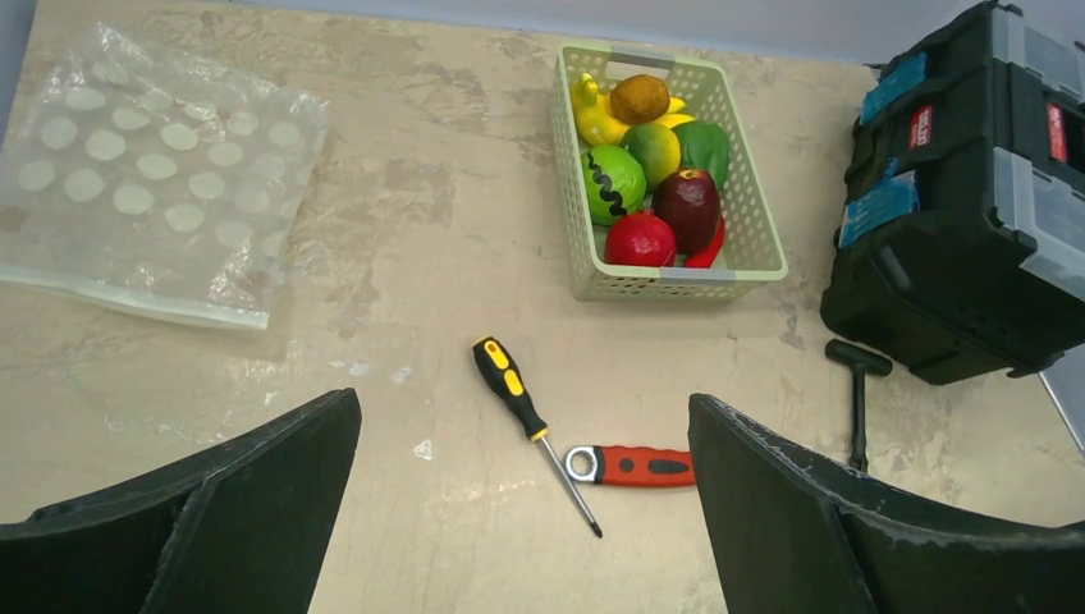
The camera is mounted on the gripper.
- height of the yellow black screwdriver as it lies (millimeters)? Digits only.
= 31
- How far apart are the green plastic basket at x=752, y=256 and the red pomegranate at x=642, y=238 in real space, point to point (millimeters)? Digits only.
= 143
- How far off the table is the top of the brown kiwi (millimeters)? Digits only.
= 76
